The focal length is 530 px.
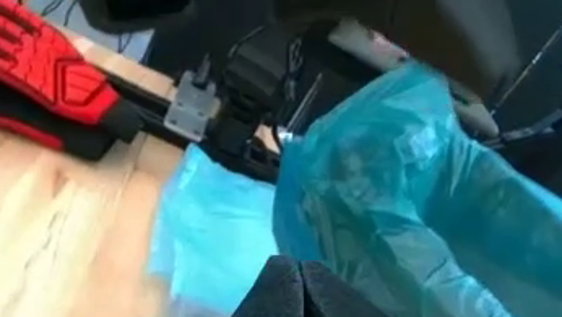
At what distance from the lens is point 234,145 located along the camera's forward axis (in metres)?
0.656

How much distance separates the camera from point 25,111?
51.3 cm

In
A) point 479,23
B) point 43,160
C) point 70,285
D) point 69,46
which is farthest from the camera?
point 69,46

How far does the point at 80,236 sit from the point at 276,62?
11.88 inches

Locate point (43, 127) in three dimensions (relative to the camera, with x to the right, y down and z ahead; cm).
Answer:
(-23.7, -3.1, 51.4)

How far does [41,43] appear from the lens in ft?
1.826

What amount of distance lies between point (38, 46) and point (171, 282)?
0.968 ft

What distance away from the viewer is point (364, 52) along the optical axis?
1.000 meters

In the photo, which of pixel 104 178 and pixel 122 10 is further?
pixel 104 178

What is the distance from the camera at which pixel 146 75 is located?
762 mm

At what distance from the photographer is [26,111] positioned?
51.3 cm

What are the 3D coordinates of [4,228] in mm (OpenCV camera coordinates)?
(-226, 57, 414)

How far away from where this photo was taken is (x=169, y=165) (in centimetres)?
61.7

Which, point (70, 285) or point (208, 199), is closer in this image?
point (70, 285)

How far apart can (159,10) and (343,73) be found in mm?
858

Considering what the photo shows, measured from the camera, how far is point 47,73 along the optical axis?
1.740ft

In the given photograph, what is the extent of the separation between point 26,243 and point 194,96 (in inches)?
13.97
